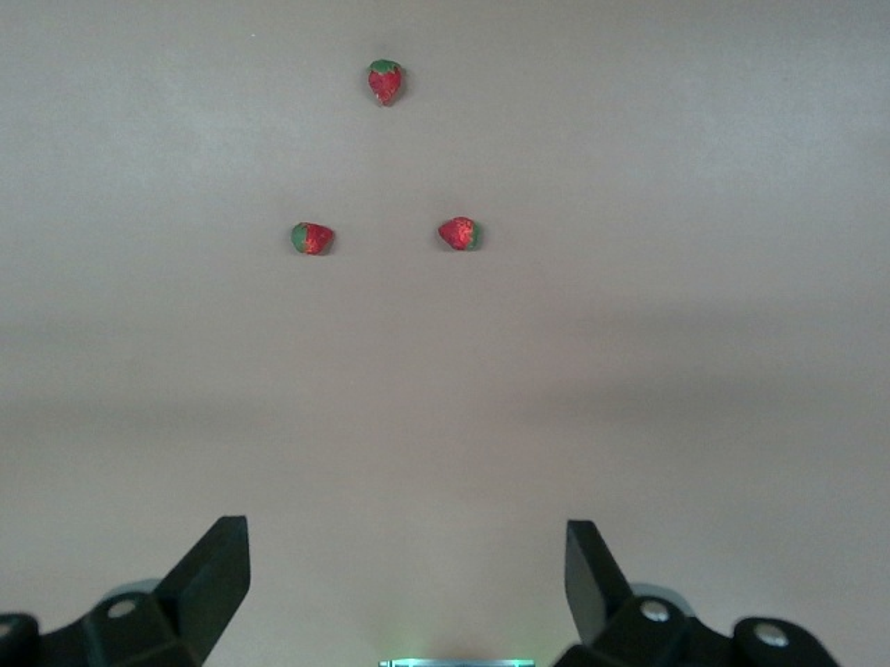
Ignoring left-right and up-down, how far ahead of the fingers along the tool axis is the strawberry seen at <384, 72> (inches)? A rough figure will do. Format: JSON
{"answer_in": 14}
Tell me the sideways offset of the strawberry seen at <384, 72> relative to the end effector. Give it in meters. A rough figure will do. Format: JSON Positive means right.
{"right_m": -0.04}
